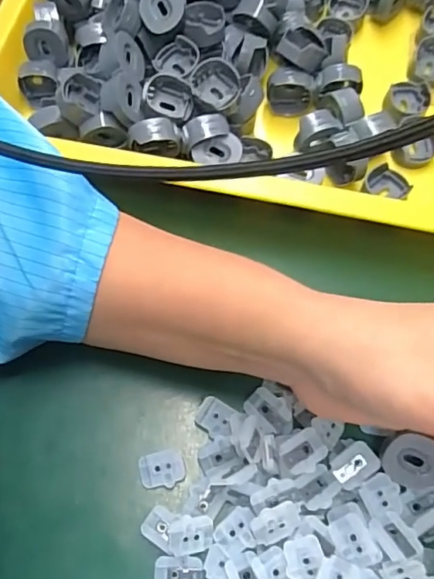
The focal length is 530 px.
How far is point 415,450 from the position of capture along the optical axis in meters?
0.235

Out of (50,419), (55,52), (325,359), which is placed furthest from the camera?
(55,52)

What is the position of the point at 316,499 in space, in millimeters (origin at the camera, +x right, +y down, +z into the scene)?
(44, 95, 228)

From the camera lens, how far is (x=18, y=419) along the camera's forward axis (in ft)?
0.838

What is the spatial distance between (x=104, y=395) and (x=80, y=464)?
3.6 cm

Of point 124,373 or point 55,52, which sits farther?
point 55,52

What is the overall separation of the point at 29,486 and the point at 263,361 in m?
0.130

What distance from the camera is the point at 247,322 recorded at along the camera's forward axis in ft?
0.694

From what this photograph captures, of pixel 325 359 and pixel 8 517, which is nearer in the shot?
pixel 325 359

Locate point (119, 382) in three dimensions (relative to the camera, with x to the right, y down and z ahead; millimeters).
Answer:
(-51, 51, 268)

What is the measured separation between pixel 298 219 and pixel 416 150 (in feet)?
0.258

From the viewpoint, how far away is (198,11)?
340mm

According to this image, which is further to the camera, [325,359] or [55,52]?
[55,52]

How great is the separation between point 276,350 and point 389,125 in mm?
170

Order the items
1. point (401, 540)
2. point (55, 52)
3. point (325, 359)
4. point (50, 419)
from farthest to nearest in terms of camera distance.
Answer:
point (55, 52) → point (50, 419) → point (401, 540) → point (325, 359)

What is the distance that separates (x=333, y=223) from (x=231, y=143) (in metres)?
0.075

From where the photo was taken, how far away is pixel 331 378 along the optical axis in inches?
7.85

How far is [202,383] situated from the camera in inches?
10.49

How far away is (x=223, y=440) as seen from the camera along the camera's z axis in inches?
9.74

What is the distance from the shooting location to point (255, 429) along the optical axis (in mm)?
244

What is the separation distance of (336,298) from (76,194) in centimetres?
11.8

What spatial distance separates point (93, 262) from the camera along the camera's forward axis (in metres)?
0.224

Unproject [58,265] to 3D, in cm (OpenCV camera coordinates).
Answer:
(-6.8, -0.8, 22.3)
